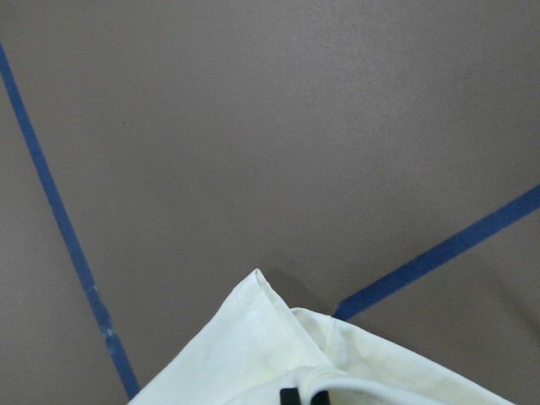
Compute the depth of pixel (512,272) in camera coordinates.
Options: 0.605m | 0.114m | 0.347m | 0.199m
0.199m
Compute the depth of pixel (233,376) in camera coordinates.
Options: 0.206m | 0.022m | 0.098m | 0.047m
0.206m
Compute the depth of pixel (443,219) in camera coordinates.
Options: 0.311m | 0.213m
0.213m
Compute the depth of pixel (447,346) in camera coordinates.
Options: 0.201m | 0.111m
0.201m
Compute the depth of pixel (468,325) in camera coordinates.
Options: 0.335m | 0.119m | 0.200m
0.200m
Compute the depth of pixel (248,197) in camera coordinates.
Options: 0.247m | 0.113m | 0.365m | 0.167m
0.247m
